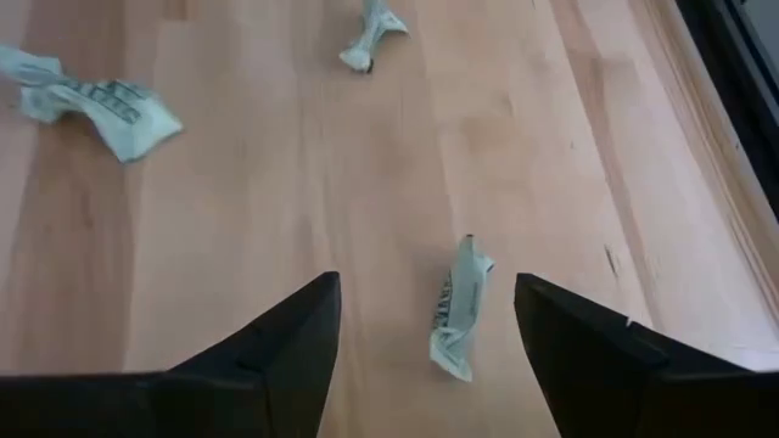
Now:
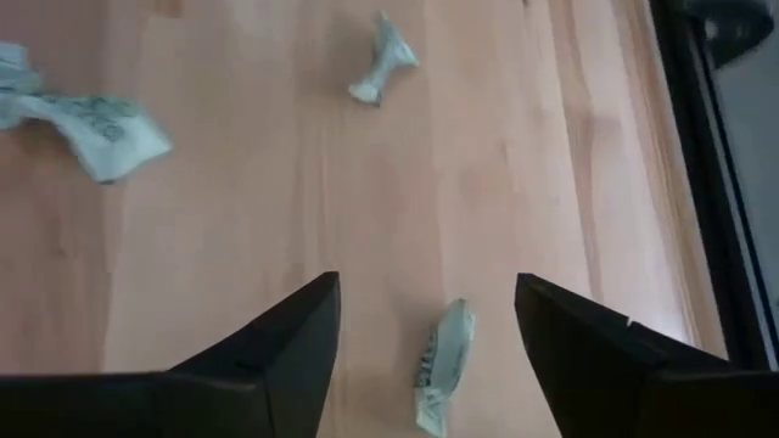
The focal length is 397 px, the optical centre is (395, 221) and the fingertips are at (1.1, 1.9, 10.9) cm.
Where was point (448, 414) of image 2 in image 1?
[472, 359]
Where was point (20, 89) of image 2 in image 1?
[52, 85]
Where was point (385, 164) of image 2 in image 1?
[383, 124]
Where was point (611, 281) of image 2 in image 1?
[644, 212]
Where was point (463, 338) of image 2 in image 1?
[476, 276]
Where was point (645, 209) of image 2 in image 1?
[674, 139]
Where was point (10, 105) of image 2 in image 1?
[42, 96]
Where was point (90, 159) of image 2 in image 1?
[113, 141]
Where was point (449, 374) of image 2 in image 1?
[466, 312]
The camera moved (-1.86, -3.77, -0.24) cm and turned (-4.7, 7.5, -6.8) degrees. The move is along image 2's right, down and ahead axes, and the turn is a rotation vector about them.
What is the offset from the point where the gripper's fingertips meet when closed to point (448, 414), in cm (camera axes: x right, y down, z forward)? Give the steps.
Match in image 1: (472, 359)
Lens distortion: small
Corrected for the turn = (472, 359) rotated by (4.7, -7.5, 6.8) degrees = (404, 327)
Shift in y = 327 − 414 = -87 px
Pixels from centre = 327 − 221 = 106 px
Depth = (focal length × move down − pixels from centre × move ahead) ÷ shift = (397 × (-3.77) − 106 × (-0.24)) ÷ (-87) = (-1496.69 − (-25.44)) ÷ (-87) = -1471.25 ÷ (-87) = 16.9 cm
Right of the camera = (x − centre x) × depth ÷ focal length = (448 − 395) × 16.9 ÷ 397 = 2.3 cm
Down from the camera = (y − centre y) × depth ÷ focal length = (414 − 221) × 16.9 ÷ 397 = 8.2 cm
From the fingertips = (right, down, depth) − fingertips = (2.3, 8.2, 16.9) − (1.1, 1.9, 10.9) = (1.2, 6.3, 6.0) cm
Would closing now pinch that exact spot? no
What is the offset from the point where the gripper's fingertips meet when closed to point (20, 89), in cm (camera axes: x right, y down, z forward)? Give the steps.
Match in image 1: (52, 85)
Lens distortion: small
Corrected for the turn = (52, 85) rotated by (4.7, -7.5, 6.8) degrees = (-43, -26)
Shift in y = -26 − 89 = -115 px
Pixels from centre = -26 − 221 = -247 px
Depth = (focal length × move down − pixels from centre × move ahead) ÷ shift = (397 × (-3.77) − (-247) × (-0.24)) ÷ (-115) = (-1496.69 − 59.28) ÷ (-115) = -1555.97 ÷ (-115) = 13.5 cm
Right of the camera ≈ -12.9 cm
Down from the camera ≈ -4.6 cm
From the fingertips = (right, down, depth) − fingertips = (-12.9, -4.6, 13.5) − (1.1, 1.9, 10.9) = (-14.0, -6.5, 2.6) cm
Would closing now pinch that exact spot? no
